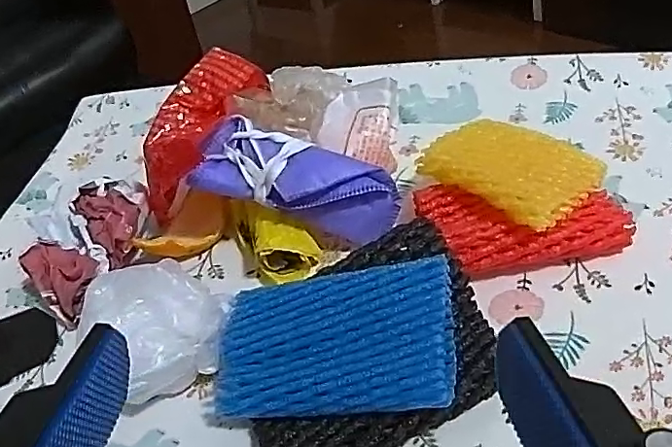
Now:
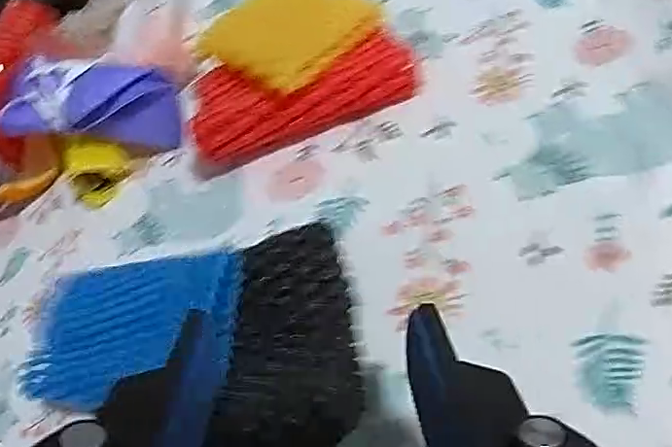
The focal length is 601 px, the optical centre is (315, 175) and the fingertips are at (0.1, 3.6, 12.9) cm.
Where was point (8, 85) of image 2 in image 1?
[204, 138]
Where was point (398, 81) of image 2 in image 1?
[618, 238]
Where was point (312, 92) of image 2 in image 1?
[552, 234]
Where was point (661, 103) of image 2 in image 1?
out of view
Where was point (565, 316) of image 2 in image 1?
out of view
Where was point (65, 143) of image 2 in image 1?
[258, 214]
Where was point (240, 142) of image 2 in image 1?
[479, 264]
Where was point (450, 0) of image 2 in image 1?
[637, 172]
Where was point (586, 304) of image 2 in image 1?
out of view
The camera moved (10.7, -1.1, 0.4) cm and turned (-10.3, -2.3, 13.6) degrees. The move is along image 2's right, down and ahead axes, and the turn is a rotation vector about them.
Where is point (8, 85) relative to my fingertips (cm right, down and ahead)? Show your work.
In image 1: (204, 138)
Lens distortion: too large to triangulate
Estimated depth ≈ 27.5 cm
Right of the camera ≈ -15.6 cm
Down from the camera ≈ -4.5 cm
Offset = (right, down, depth) - fingertips = (-15.6, -4.5, 27.5) - (0.1, 3.6, 12.9) = (-15.7, -8.1, 14.6) cm
Between the fingers? no
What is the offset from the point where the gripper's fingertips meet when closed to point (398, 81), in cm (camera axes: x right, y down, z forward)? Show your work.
In image 1: (618, 238)
Lens distortion: too large to triangulate
Estimated depth ≈ 22.5 cm
Right of the camera = (x - centre x) * depth / focal length = (398 - 315) * 22.5 / 601 = 3.1 cm
Down from the camera = (y - centre y) * depth / focal length = (81 - 175) * 22.5 / 601 = -3.5 cm
Offset = (right, down, depth) - fingertips = (3.1, -3.5, 22.5) - (0.1, 3.6, 12.9) = (3.0, -7.1, 9.6) cm
Between the fingers? no
